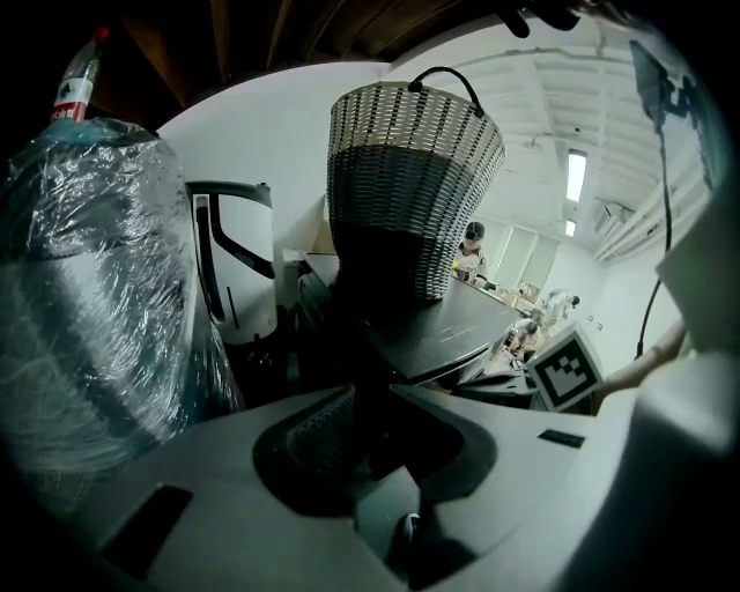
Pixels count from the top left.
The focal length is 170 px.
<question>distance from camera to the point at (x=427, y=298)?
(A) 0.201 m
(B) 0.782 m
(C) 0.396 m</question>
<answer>(C) 0.396 m</answer>
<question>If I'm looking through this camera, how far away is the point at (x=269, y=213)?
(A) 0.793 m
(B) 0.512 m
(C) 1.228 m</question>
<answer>(A) 0.793 m</answer>
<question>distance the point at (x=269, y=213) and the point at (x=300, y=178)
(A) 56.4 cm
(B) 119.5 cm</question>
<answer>(A) 56.4 cm</answer>
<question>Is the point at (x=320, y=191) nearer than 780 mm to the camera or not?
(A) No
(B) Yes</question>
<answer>(A) No</answer>
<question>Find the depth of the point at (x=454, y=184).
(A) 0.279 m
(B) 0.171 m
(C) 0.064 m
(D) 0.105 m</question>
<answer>(A) 0.279 m</answer>
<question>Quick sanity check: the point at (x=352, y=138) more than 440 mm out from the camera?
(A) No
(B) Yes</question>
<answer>(A) No</answer>
